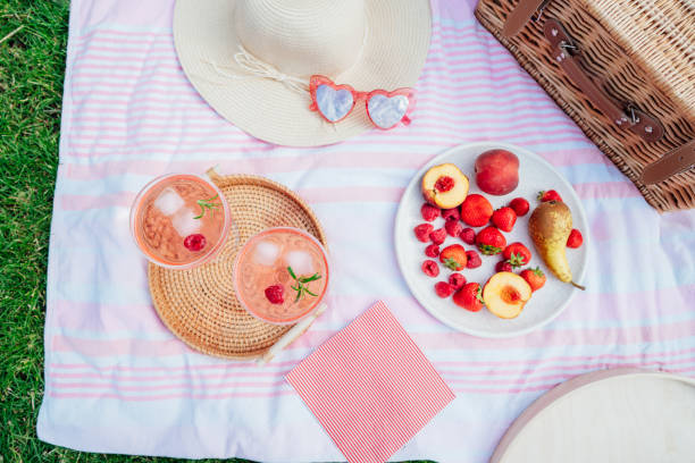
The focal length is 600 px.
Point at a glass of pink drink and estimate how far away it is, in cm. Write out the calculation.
Position in the image: (179, 220)
Edges: (131, 226), (228, 215)
Apparent size = √((228 − 131)² + (226 − 215)²) = 98 px
Actual size ≈ 11.5 cm
Distance from the camera = focal length × actual size ÷ apparent size = 600 × 11.5 ÷ 98 = 70.4 cm
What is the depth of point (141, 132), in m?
0.812
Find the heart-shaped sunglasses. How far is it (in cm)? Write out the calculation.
Position in the image: (349, 98)
Edges: (309, 92), (411, 110)
Apparent size = √((411 − 309)² + (110 − 92)²) = 104 px
Actual size ≈ 13.2 cm
Distance from the camera = focal length × actual size ÷ apparent size = 600 × 13.2 ÷ 104 = 76.2 cm
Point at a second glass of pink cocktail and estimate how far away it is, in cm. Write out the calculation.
Position in the image: (281, 275)
Edges: (254, 316), (309, 234)
Apparent size = √((309 − 254)² + (316 − 234)²) = 99 px
Actual size ≈ 11.5 cm
Distance from the camera = focal length × actual size ÷ apparent size = 600 × 11.5 ÷ 99 = 69.7 cm
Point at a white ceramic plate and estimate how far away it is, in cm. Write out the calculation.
Position in the image: (527, 190)
Edges: (461, 330), (525, 149)
Apparent size = √((525 − 461)² + (330 − 149)²) = 192 px
Actual size ≈ 24.6 cm
Distance from the camera = focal length × actual size ÷ apparent size = 600 × 24.6 ÷ 192 = 76.9 cm
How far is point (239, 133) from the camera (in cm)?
80.2
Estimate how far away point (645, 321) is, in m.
0.786
